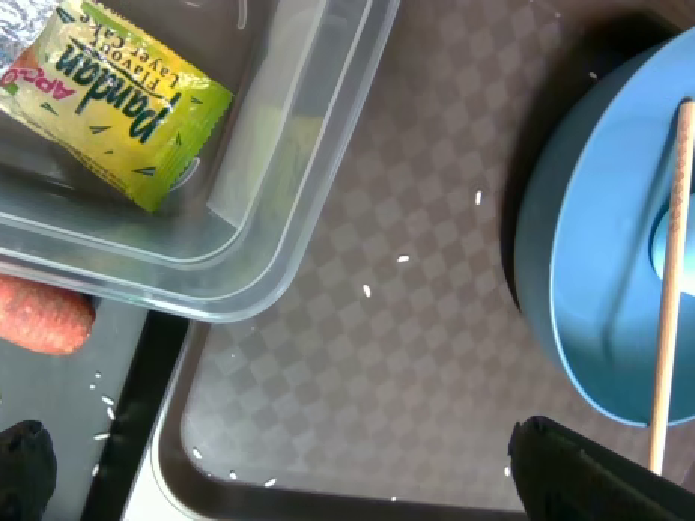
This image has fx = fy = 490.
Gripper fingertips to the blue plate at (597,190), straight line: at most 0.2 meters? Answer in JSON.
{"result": false}

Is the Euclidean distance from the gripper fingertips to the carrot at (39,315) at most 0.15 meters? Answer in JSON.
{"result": true}

